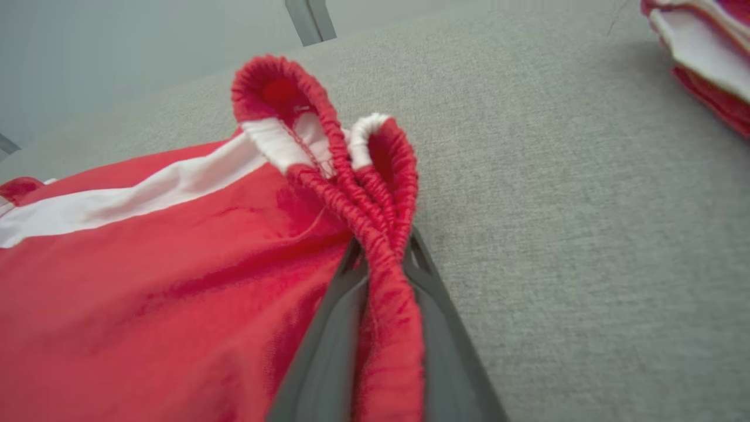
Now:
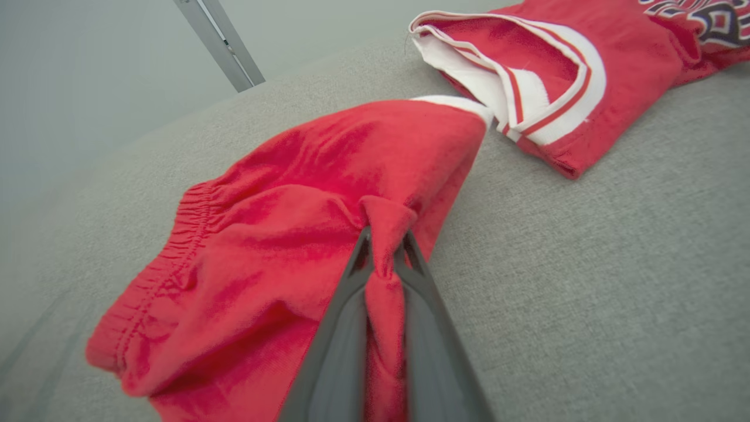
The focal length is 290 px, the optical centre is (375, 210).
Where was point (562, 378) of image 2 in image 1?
out of view
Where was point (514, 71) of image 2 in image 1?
out of view
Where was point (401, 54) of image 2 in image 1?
[580, 31]
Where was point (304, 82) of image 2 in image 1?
[415, 49]
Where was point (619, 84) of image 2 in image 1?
out of view
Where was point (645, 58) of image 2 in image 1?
out of view
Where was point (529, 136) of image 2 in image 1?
out of view
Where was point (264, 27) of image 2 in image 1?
out of view
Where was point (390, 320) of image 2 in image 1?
moved
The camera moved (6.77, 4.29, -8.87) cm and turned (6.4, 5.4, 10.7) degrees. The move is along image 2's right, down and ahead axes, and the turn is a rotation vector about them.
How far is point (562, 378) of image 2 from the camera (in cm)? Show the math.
Match in image 1: out of view, so can't triangulate
Depth by eye: about 10.5 cm
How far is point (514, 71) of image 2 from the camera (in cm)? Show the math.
Match in image 1: out of view, so can't triangulate
Depth by eye: about 17.2 cm
